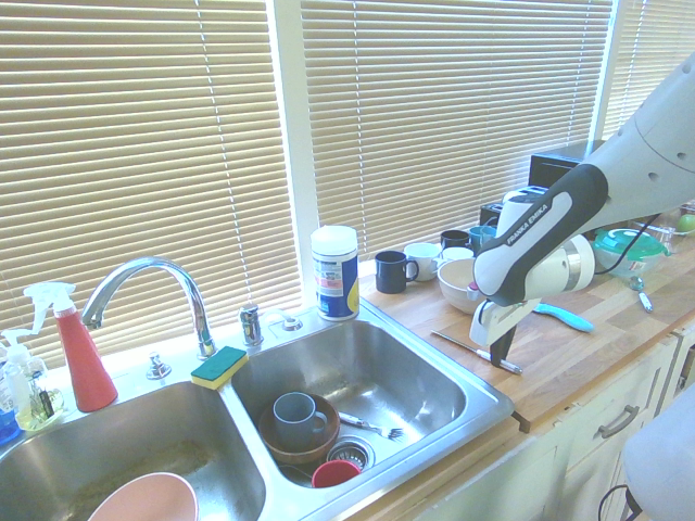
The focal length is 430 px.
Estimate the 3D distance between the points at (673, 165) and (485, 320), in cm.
37.5
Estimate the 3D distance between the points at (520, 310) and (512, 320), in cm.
3.0
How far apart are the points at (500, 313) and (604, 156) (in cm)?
33.7
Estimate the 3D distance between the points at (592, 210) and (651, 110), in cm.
11.0
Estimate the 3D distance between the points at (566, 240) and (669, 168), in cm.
12.8
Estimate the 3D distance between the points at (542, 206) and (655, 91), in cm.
15.8
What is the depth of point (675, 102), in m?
0.399
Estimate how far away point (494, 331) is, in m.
0.750
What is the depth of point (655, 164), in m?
0.430
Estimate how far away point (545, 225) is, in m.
0.524
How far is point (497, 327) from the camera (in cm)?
75.3
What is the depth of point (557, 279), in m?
0.610
